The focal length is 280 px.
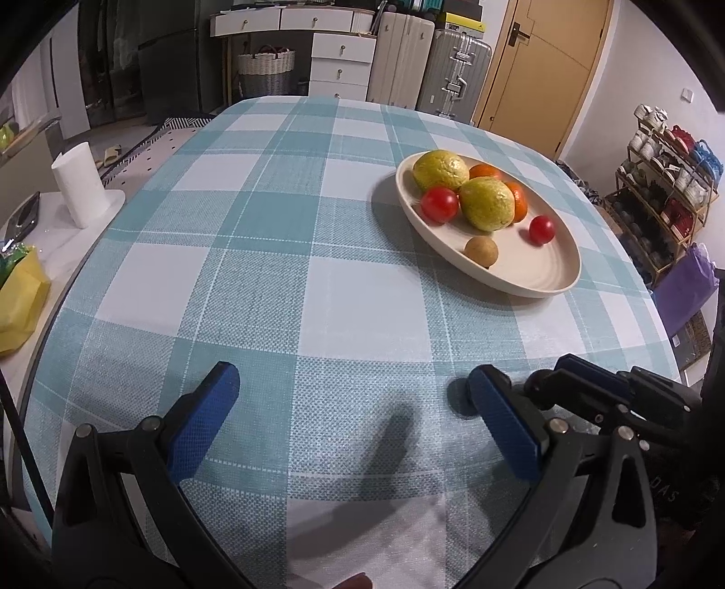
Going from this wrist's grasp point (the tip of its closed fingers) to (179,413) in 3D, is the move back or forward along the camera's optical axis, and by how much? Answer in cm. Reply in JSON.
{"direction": "back", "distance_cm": 6.4}

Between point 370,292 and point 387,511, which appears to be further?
point 370,292

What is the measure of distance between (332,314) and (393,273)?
6.0cm

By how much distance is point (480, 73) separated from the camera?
1.361 metres

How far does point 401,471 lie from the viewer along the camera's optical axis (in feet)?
0.414

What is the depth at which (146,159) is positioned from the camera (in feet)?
3.984

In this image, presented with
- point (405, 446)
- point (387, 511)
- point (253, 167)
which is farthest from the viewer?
point (253, 167)

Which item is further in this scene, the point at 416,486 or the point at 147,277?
the point at 147,277

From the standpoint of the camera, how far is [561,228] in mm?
269

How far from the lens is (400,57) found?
52.18 inches

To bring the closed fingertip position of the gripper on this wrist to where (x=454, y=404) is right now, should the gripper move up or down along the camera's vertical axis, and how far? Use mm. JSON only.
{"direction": "down", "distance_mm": 41}

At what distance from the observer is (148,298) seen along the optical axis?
16.6 cm

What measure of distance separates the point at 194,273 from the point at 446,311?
0.631 ft

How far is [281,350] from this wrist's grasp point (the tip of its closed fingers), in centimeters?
5.6

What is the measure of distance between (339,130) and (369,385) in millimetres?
375

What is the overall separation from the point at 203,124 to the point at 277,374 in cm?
210.1

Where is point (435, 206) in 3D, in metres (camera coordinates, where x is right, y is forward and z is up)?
(0.072, 0.241, 0.070)

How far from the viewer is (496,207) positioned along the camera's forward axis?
0.227m

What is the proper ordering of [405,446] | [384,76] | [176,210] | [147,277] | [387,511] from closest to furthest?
1. [387,511]
2. [405,446]
3. [147,277]
4. [176,210]
5. [384,76]

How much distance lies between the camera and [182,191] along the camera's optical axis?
0.807ft

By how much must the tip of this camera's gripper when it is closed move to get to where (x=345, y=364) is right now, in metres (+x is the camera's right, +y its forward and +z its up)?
(-0.006, 0.033, -0.014)

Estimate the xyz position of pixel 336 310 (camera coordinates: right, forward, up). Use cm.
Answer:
(-1.3, 18.7, -1.8)

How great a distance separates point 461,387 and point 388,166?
0.270 meters

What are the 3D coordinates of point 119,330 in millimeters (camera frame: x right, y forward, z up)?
(-170, 145, -34)

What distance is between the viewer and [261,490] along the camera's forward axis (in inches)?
4.32

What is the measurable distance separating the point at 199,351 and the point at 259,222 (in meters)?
0.124

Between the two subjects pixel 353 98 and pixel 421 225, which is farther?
pixel 353 98
